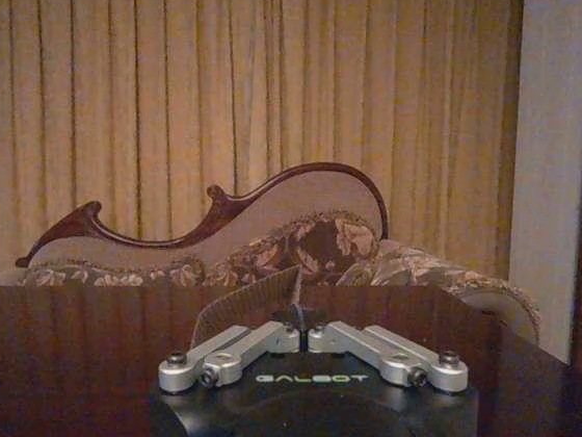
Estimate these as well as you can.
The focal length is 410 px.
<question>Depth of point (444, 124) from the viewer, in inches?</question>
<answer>98.1 inches</answer>
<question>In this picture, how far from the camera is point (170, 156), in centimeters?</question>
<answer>235.7 centimeters</answer>
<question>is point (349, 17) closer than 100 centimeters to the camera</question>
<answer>No</answer>
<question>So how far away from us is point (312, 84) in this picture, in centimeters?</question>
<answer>240.0 centimeters</answer>
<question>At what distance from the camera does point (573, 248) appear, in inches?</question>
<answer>68.3 inches</answer>
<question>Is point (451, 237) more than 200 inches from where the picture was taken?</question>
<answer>No</answer>
